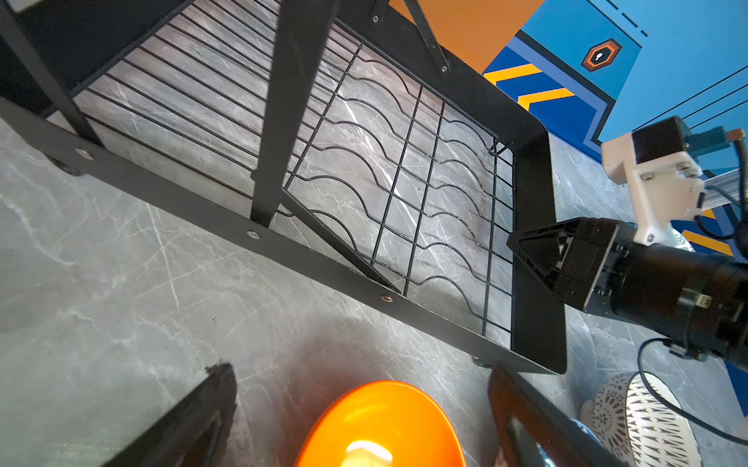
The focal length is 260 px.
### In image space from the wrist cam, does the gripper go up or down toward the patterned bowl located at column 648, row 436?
down

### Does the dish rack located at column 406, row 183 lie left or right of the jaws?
right

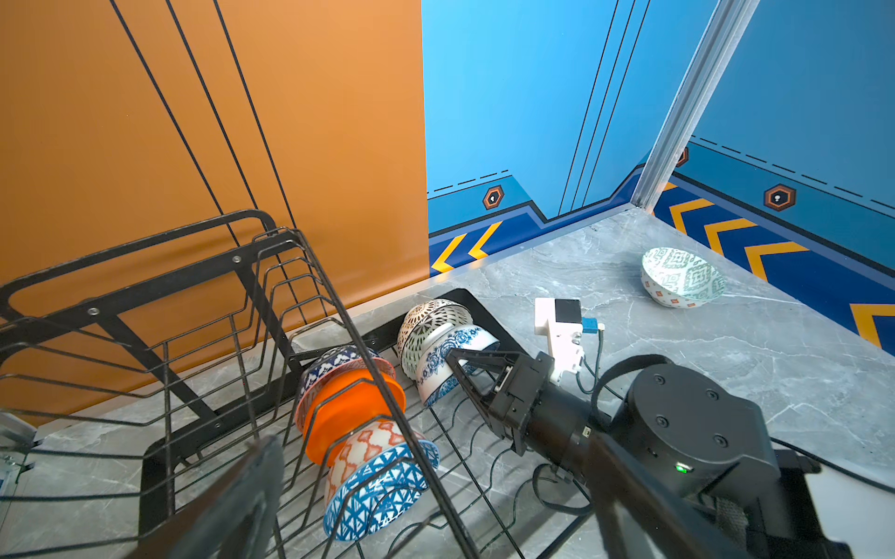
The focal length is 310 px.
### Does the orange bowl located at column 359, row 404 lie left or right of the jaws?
left

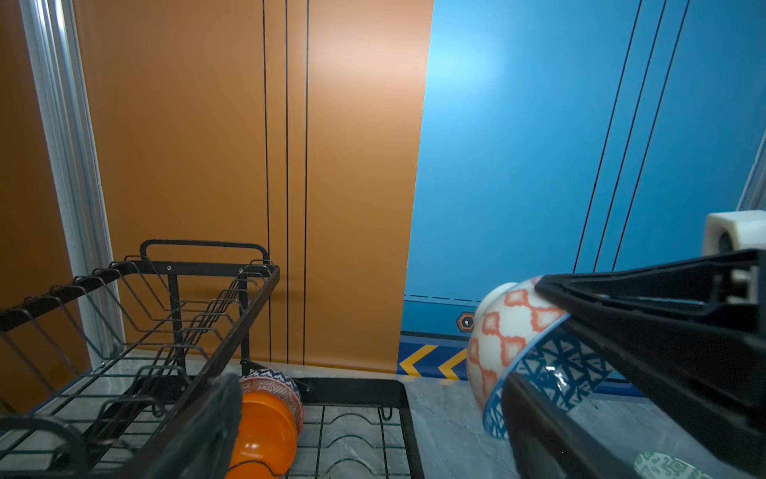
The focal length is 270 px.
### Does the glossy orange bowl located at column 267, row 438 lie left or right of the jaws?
left

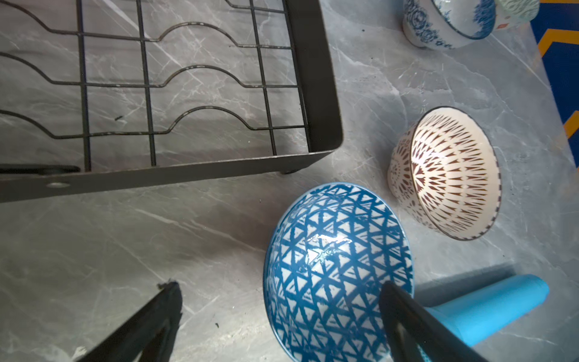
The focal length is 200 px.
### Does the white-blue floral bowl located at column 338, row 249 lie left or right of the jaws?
right

